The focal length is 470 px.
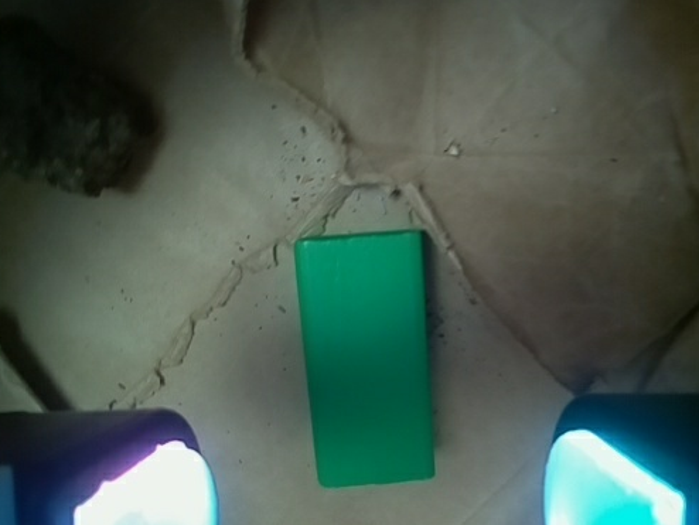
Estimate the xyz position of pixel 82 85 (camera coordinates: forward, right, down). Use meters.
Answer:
(0.099, -0.057, -0.038)

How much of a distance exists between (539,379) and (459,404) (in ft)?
0.07

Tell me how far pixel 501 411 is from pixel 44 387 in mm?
122

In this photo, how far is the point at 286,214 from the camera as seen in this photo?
4.69 inches

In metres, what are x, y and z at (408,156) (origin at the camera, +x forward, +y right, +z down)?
(0.114, 0.014, -0.026)

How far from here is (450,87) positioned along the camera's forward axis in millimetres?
112

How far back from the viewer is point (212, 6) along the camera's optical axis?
11.5 centimetres

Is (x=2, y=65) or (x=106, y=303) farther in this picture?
(x=106, y=303)

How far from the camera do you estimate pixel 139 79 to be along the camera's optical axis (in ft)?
0.39

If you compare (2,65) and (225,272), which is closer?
(2,65)

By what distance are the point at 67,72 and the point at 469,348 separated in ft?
0.36

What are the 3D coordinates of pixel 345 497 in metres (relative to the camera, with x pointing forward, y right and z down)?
(0.121, -0.001, 0.062)

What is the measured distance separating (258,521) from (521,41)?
0.14 meters

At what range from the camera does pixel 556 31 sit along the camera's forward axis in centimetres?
10.8

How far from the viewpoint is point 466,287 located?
115mm

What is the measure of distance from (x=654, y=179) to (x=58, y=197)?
15.0 centimetres

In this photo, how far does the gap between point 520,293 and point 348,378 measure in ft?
0.15

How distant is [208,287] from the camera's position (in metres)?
0.12

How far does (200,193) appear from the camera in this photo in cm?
12.1

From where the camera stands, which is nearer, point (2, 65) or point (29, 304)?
point (2, 65)

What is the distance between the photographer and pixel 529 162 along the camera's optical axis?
112mm
